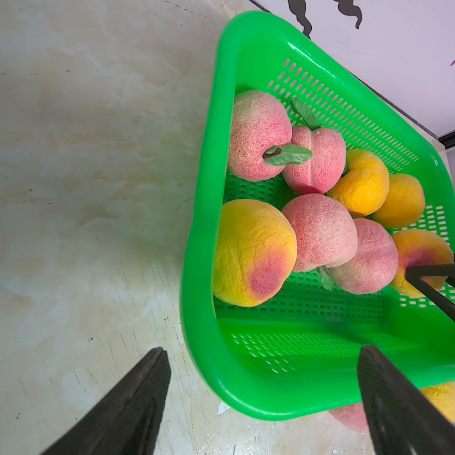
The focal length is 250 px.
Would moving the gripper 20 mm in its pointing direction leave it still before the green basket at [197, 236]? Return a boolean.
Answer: True
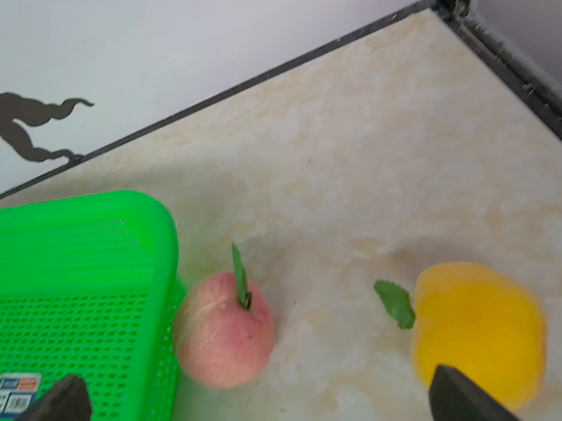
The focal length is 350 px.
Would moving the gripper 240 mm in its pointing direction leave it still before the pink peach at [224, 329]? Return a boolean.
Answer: False
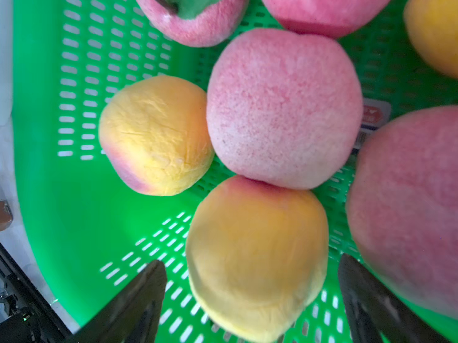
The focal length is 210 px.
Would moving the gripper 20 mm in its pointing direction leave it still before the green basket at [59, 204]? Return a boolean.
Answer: True
